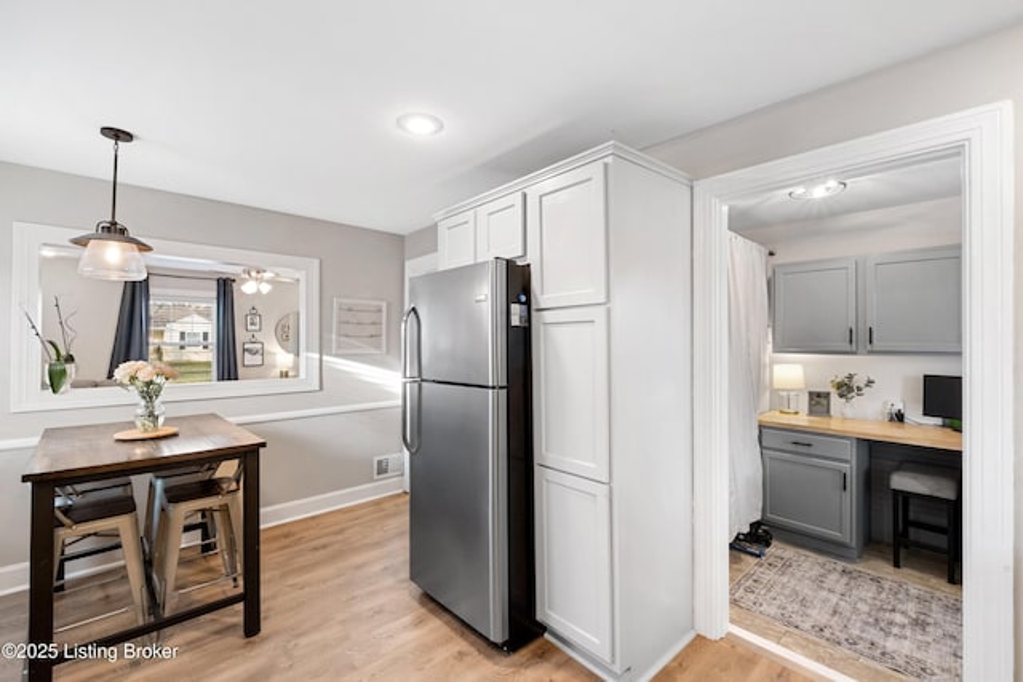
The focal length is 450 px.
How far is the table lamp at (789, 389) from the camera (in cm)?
348.2
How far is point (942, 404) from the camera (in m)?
2.932
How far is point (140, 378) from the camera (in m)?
2.328
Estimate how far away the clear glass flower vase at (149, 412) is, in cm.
239.6
